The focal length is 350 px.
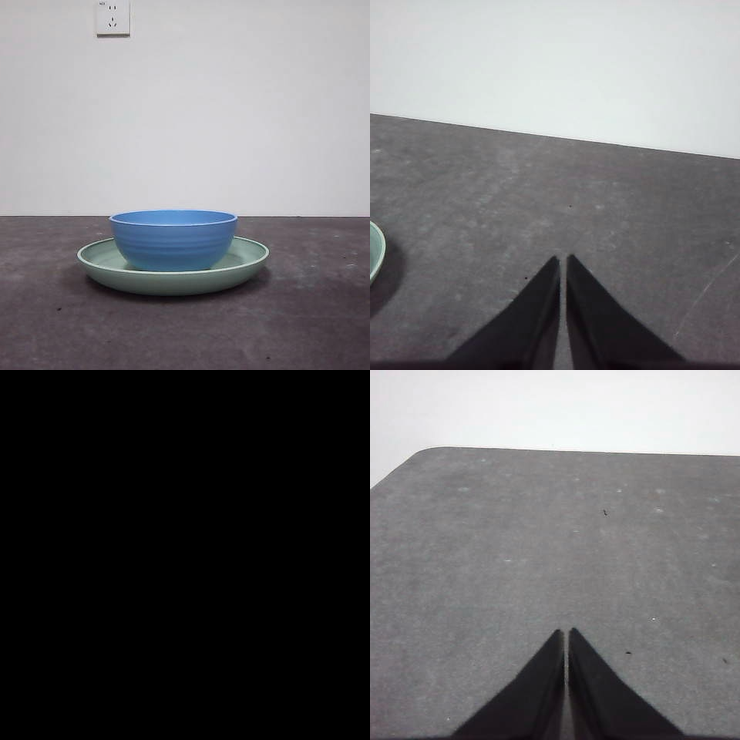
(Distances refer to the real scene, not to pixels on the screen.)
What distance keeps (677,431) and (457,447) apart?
0.430 metres

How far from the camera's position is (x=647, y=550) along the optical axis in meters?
0.394

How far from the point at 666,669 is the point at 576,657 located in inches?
7.28

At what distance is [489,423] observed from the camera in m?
0.668

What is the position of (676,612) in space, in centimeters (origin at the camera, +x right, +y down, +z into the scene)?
(10.8, 5.1, 30.9)

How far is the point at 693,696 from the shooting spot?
0.783 feet

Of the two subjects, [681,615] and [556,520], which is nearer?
[681,615]

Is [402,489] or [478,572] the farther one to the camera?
[402,489]

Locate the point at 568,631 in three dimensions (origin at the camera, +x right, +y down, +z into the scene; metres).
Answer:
(0.011, 0.063, 0.288)

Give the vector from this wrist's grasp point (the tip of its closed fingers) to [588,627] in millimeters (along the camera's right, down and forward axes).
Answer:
(23, 31, 171)

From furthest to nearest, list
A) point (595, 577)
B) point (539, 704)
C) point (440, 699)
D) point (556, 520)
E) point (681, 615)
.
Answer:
1. point (556, 520)
2. point (595, 577)
3. point (681, 615)
4. point (440, 699)
5. point (539, 704)

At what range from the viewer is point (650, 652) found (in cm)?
27.1

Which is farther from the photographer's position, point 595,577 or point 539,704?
point 595,577

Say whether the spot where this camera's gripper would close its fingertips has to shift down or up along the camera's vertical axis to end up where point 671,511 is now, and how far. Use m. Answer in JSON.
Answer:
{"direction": "up", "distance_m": 0.090}

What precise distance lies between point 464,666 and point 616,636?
120mm

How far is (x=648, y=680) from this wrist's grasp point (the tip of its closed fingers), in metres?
0.153

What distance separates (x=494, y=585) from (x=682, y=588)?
0.182 meters

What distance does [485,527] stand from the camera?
433mm

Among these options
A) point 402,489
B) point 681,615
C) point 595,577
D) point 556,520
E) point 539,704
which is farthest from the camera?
point 402,489

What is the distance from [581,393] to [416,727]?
59.2cm

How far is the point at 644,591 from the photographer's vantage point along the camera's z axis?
1.092 feet

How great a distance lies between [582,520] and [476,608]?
7.85 inches

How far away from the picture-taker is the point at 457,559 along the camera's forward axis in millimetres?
374

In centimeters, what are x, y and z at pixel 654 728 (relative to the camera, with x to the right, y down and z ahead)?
(1.9, 3.4, 6.7)

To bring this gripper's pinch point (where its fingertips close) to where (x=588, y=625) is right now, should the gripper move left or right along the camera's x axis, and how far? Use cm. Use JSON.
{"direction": "right", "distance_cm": 2.2}

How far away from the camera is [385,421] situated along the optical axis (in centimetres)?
67.2

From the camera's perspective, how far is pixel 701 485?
1.831 feet
